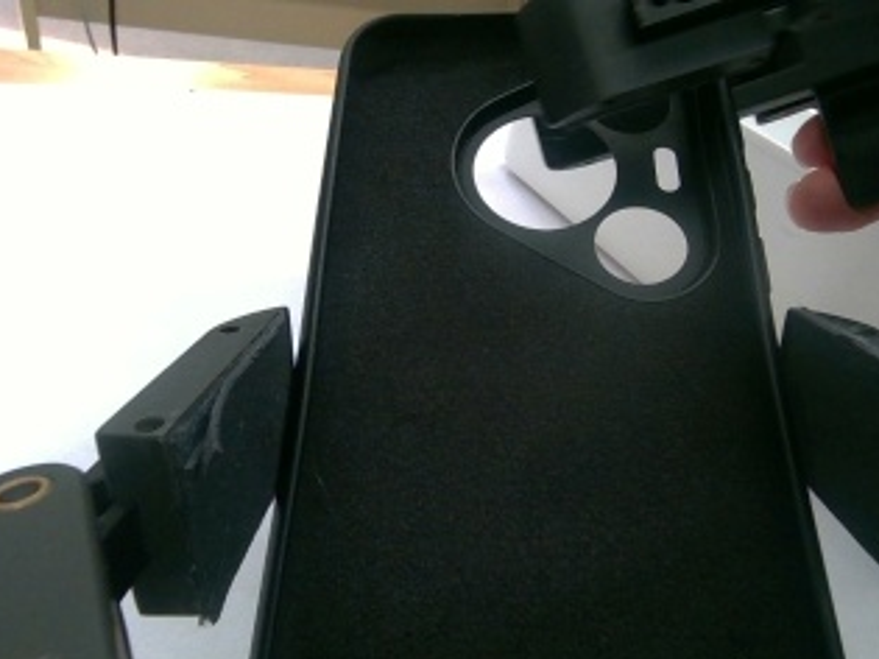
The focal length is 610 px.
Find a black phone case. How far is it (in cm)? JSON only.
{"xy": [542, 501], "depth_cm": 8.2}
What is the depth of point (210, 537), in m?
0.07
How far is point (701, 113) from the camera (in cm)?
11.4
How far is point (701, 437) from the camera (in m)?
0.09
